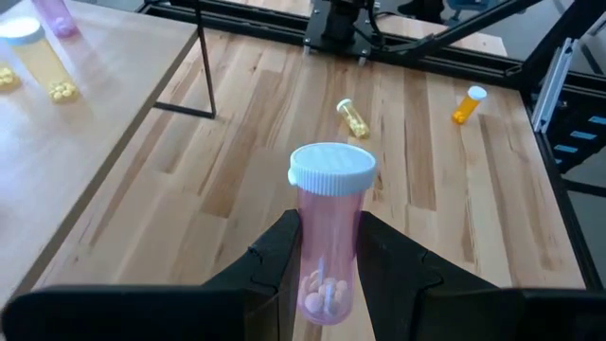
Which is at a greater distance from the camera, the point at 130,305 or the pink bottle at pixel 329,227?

pink bottle at pixel 329,227

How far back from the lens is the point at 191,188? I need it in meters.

0.396

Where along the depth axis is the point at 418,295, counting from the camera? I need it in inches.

2.4

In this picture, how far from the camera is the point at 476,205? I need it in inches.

16.7

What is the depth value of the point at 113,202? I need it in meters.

0.374

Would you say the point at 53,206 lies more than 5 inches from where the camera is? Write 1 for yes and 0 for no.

1

